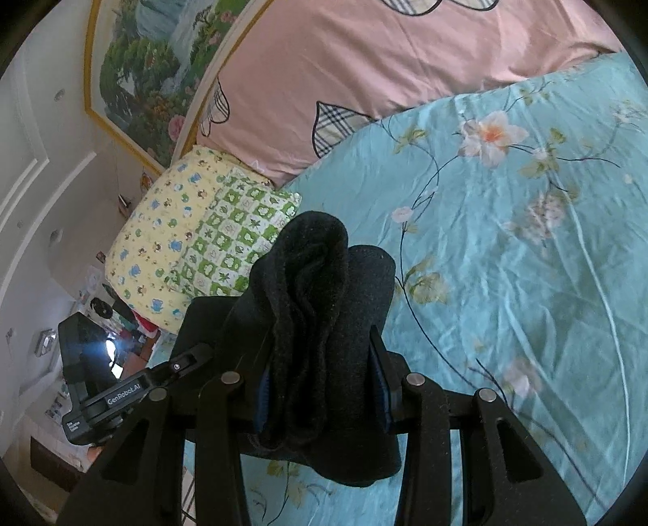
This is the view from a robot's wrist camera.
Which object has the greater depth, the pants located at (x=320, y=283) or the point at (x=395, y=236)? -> Of the pants located at (x=320, y=283) and the point at (x=395, y=236), the one with the larger depth is the point at (x=395, y=236).
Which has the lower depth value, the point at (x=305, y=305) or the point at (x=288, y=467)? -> Out of the point at (x=305, y=305) and the point at (x=288, y=467), closest to the camera is the point at (x=305, y=305).
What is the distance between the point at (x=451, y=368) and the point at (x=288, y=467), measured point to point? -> The vector from the point at (x=451, y=368) to the point at (x=288, y=467) has a length of 19.5 centimetres.
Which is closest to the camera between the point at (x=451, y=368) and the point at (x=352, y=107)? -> When the point at (x=451, y=368) and the point at (x=352, y=107) are compared by distance to the camera, the closer is the point at (x=451, y=368).
